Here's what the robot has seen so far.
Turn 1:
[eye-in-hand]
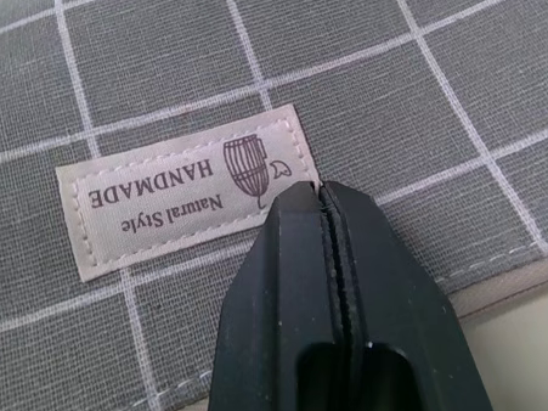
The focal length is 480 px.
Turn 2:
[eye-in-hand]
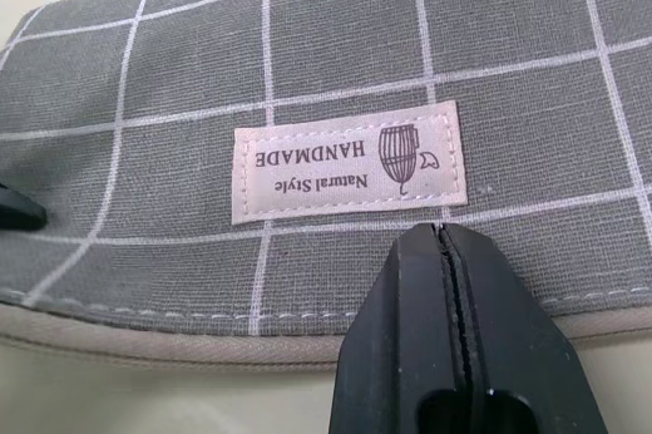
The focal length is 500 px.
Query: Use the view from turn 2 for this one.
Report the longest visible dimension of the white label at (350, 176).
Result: 53 mm.
